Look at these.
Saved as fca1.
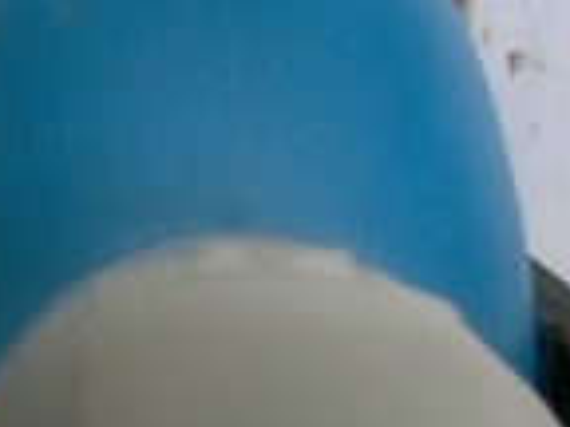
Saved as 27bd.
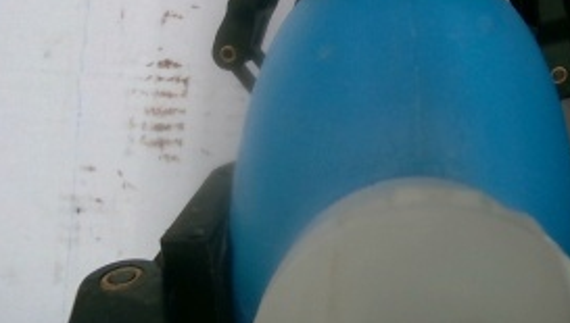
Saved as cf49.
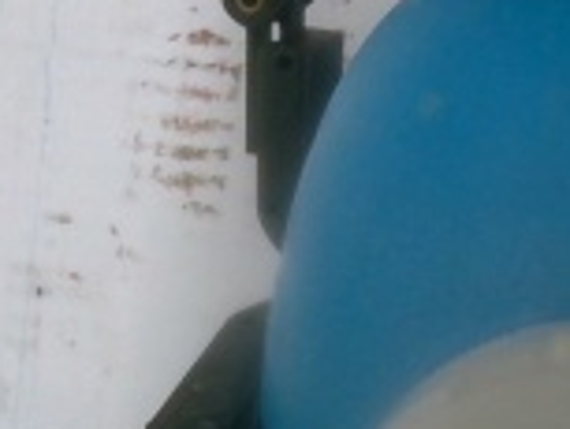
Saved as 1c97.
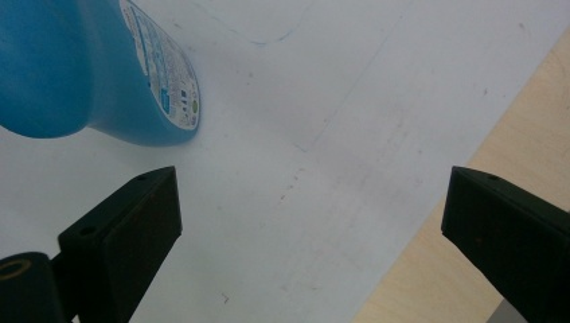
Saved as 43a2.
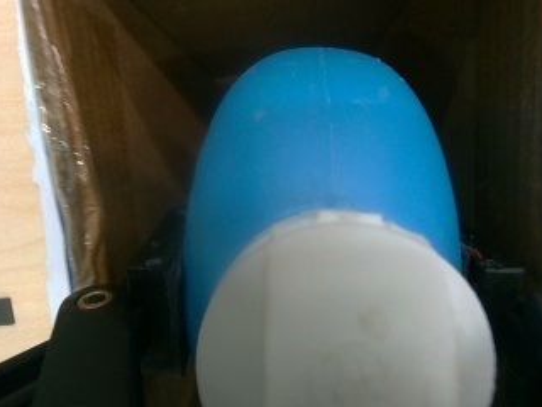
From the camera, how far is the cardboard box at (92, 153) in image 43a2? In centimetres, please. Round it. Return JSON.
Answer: {"result_cm": 7}
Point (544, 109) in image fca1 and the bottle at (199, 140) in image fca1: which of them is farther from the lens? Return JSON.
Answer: {"result": "point (544, 109) in image fca1"}
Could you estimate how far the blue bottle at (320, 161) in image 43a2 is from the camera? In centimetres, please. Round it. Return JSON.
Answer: {"result_cm": 7}
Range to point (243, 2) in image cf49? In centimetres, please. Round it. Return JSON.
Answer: {"result_cm": 15}
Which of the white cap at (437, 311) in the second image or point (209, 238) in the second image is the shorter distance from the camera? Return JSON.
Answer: {"result": "white cap at (437, 311) in the second image"}
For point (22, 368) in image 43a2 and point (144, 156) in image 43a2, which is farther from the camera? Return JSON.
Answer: {"result": "point (144, 156) in image 43a2"}
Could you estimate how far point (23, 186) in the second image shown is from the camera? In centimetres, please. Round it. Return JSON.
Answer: {"result_cm": 35}
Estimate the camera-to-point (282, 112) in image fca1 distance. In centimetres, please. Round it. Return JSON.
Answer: {"result_cm": 7}
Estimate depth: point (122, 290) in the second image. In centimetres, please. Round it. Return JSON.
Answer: {"result_cm": 7}
